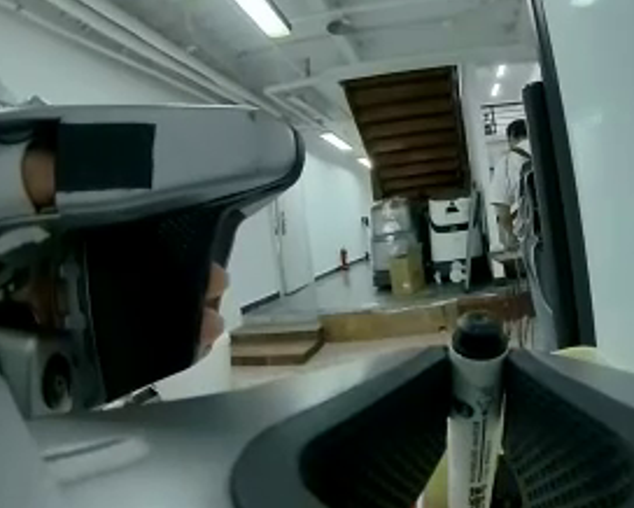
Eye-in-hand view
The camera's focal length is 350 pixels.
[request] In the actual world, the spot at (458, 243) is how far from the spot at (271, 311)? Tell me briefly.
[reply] About 2.03 m, straight-line.
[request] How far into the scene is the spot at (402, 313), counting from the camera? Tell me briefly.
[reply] Its depth is about 3.08 m.
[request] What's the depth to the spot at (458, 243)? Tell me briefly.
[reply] Roughly 3.40 m from the viewpoint.
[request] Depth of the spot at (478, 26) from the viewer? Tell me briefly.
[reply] Estimated at 2.48 m.
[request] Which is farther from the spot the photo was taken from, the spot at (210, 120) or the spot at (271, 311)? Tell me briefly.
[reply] The farther one is the spot at (271, 311).
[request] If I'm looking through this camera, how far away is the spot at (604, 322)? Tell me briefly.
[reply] Maybe 0.14 m.
